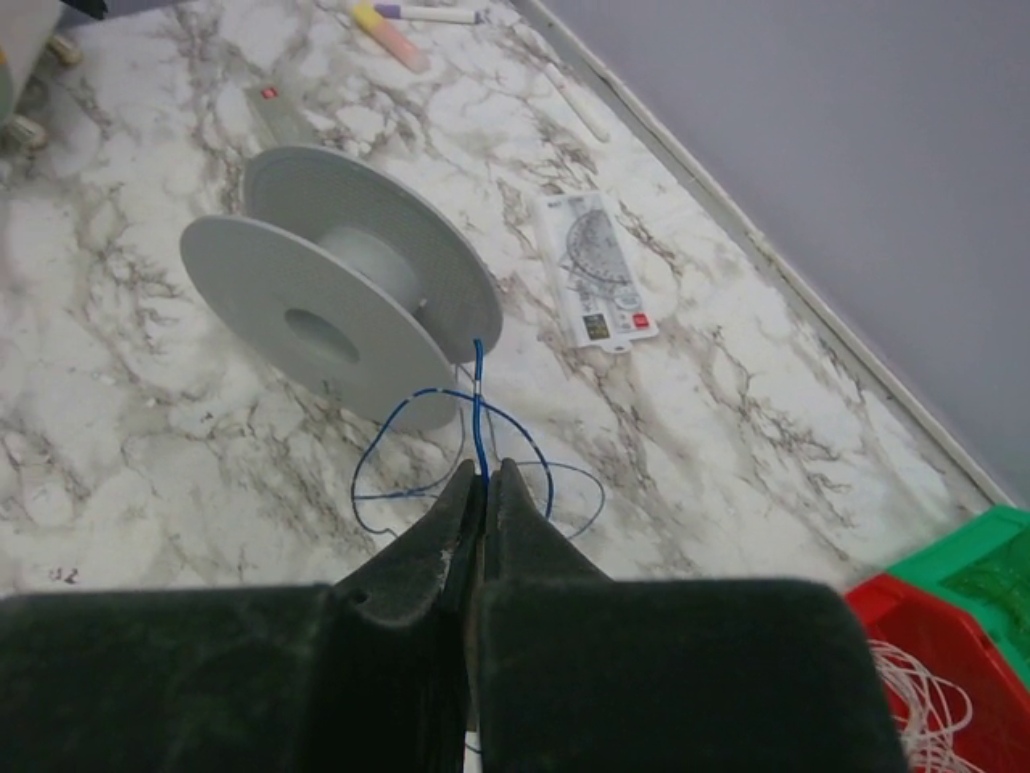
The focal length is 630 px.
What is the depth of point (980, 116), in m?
0.421
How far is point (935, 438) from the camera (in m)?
0.534
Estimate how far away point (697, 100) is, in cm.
63.5
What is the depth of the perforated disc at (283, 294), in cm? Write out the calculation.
Real span ≈ 15.9 cm
Edges: (193, 224), (411, 393)
Apparent span = √((411 − 193)² + (393 − 224)²) = 276 px
Depth = focal length × real span / apparent span = 630 × 15.9 / 276 = 36.3 cm
